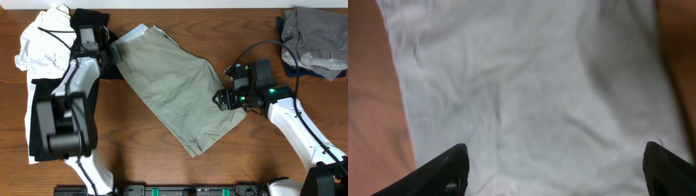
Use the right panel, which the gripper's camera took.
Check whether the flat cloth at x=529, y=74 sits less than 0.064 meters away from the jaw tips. No.
